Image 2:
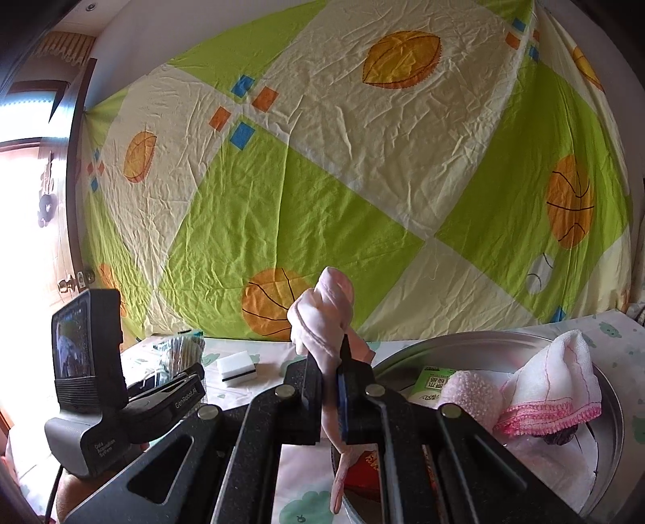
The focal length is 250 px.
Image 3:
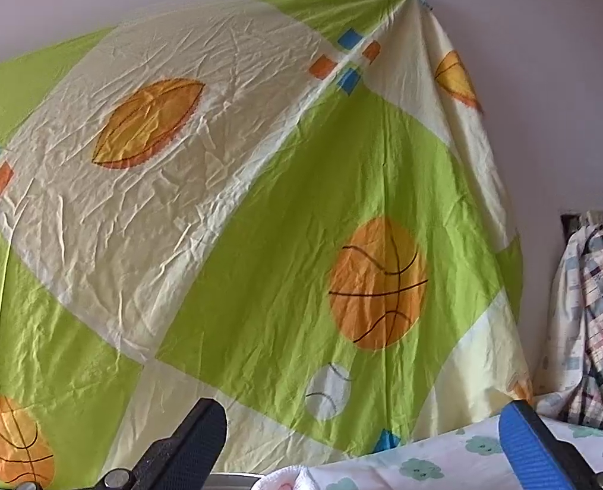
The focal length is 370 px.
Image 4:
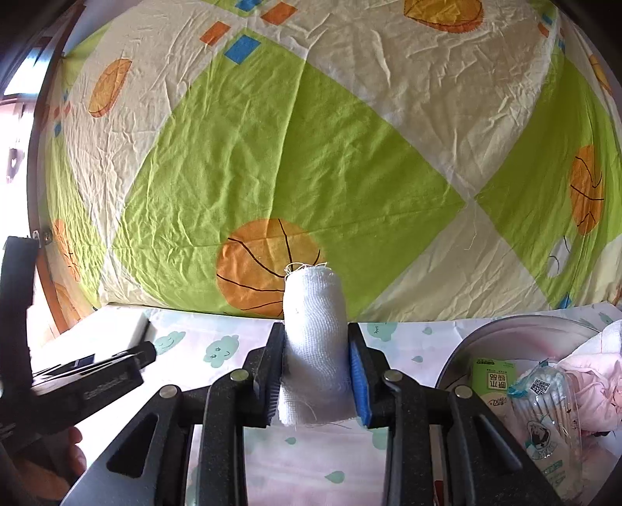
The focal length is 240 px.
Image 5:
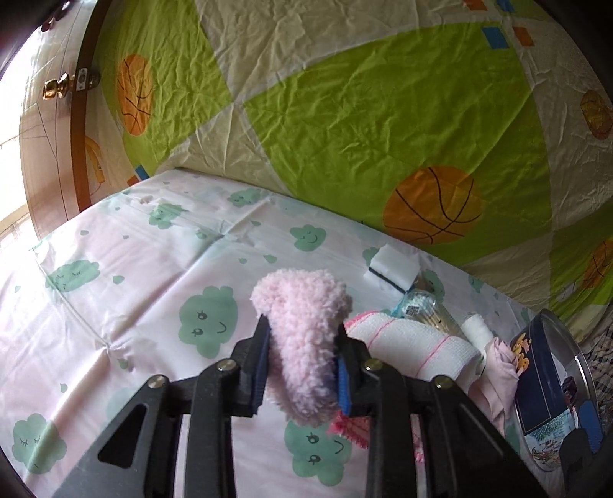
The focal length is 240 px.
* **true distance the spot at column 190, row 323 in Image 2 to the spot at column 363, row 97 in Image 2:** 54.0 cm
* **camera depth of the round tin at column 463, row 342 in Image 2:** 26.2 cm
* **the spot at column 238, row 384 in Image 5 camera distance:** 7.1 cm
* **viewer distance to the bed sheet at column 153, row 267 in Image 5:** 18.7 cm
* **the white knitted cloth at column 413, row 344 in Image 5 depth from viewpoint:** 14.6 cm
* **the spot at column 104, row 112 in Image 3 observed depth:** 41.6 cm
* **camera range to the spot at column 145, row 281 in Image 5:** 17.2 cm
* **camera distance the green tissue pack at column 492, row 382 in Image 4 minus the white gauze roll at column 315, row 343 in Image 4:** 4.3 cm
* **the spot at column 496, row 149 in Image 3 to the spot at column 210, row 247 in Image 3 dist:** 46.9 cm
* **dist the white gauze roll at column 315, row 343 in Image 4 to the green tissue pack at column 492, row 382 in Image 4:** 16.9 cm
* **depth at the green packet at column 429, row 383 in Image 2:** 23.5 cm
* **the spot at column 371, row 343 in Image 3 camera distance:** 43.3 cm
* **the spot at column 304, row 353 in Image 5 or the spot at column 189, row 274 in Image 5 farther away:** The spot at column 189, row 274 in Image 5
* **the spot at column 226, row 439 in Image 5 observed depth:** 4.6 cm
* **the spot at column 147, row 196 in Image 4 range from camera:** 27.1 cm
